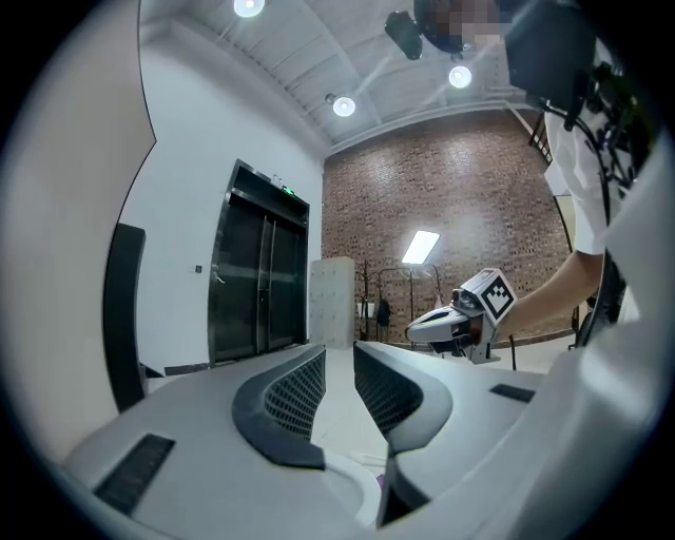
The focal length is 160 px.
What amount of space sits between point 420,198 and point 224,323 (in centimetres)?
414.9

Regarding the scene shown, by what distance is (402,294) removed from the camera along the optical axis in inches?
112.25

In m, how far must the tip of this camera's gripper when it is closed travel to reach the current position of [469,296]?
0.255

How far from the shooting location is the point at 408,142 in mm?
3192

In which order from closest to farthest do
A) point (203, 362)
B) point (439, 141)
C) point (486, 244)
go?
point (203, 362), point (486, 244), point (439, 141)

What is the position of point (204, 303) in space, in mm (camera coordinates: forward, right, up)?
(1696, -1766, -481)

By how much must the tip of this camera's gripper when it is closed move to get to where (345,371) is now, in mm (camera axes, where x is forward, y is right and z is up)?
(1850, 83, -1399)

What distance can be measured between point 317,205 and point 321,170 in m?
1.324

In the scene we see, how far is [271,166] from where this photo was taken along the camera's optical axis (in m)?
2.807

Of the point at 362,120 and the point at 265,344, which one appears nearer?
the point at 265,344

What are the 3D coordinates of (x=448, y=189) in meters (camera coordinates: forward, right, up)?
(2.631, 2.196, 1.549)

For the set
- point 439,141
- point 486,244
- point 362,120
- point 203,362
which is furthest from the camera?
point 362,120

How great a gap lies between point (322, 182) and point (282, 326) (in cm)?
400.1

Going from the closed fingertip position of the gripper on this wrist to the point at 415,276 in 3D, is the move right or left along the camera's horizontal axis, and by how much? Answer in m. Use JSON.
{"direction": "right", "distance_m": 1.401}

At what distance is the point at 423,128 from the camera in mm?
3020

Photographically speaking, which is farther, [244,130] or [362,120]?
[362,120]

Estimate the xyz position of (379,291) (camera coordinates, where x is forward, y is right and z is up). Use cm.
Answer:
(309.6, 80.3, -49.9)

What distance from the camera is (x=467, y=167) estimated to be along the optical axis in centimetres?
243.8

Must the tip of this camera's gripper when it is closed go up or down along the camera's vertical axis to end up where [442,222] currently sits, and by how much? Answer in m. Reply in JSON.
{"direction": "up", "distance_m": 0.899}

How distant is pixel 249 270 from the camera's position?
2481 mm

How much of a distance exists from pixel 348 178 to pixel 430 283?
3.287 metres

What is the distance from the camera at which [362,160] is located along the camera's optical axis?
150.88 inches

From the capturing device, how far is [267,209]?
2694 millimetres

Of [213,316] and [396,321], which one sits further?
[396,321]

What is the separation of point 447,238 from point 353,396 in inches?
112.72

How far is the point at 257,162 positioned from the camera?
2.521m

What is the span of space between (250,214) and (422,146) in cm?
409.2
